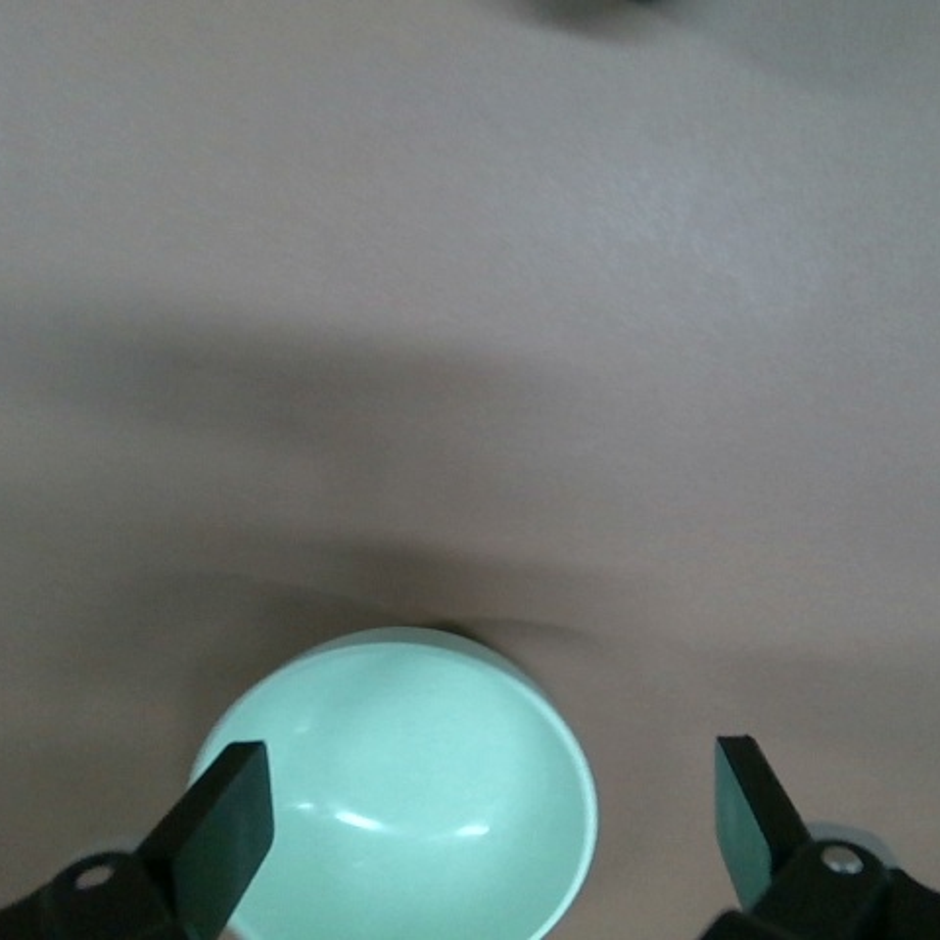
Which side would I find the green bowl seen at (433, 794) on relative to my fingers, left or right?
Left
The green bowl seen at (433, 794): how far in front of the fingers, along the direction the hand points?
0.118 metres
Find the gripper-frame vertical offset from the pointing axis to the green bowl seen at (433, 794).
Down: 0.078 metres
